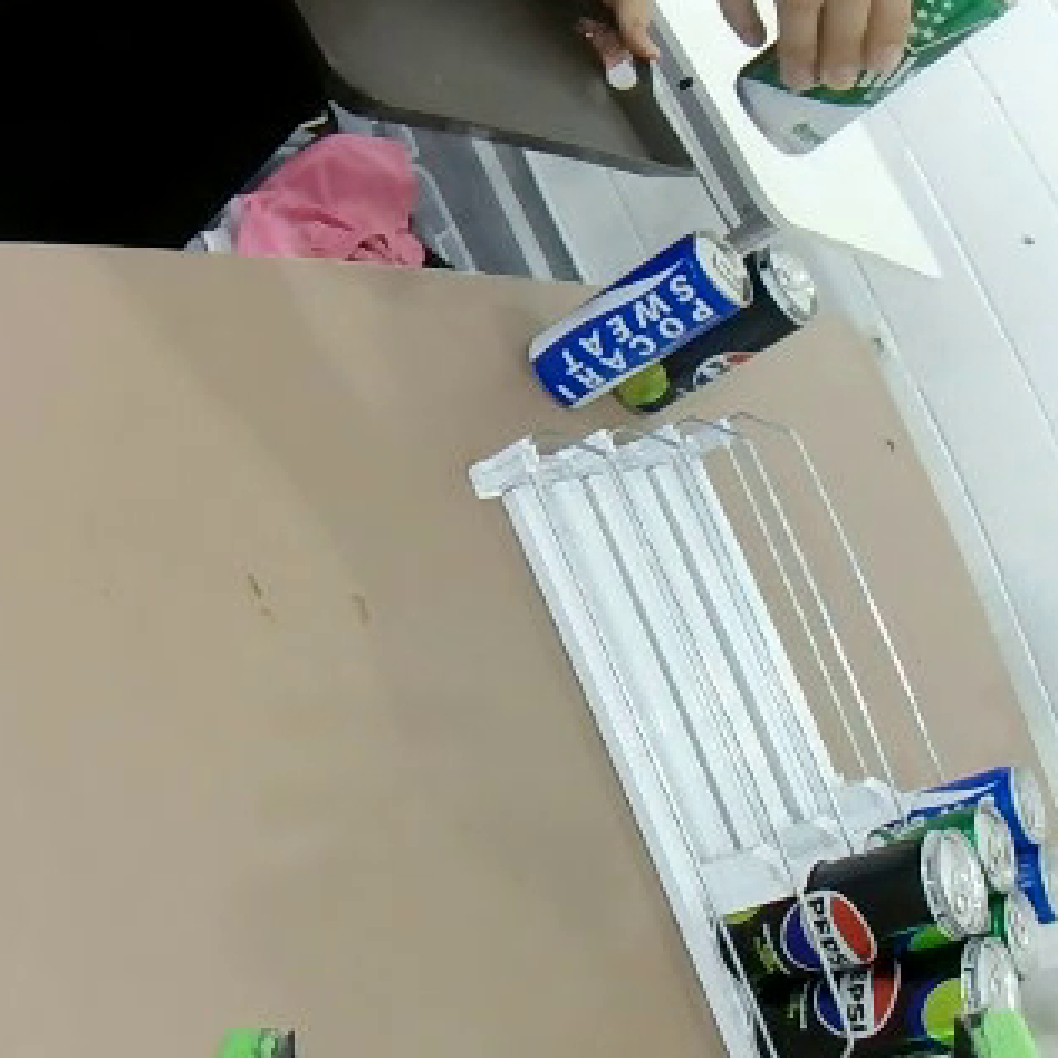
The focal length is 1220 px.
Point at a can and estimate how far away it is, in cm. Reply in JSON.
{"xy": [688, 289], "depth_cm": 63.8}
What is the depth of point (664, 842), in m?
0.627
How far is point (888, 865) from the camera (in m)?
0.560
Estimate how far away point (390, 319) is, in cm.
62.7
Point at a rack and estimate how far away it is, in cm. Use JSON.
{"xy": [688, 550], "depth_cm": 74.2}
